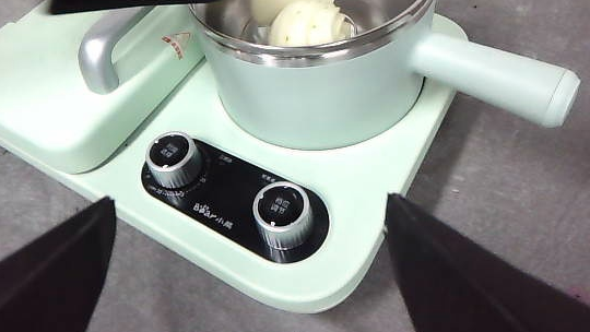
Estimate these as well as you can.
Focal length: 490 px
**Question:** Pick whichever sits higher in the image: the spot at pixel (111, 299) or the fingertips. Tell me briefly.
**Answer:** In the image, the fingertips appear higher than the spot at pixel (111, 299).

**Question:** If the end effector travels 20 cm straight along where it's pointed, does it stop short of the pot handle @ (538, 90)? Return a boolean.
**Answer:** false

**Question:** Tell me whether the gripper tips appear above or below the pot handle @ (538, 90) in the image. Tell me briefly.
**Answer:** The gripper tips appear below the pot handle @ (538, 90) in the image.

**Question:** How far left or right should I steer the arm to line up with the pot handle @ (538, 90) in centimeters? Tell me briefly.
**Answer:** 14.4 cm to the right or so.

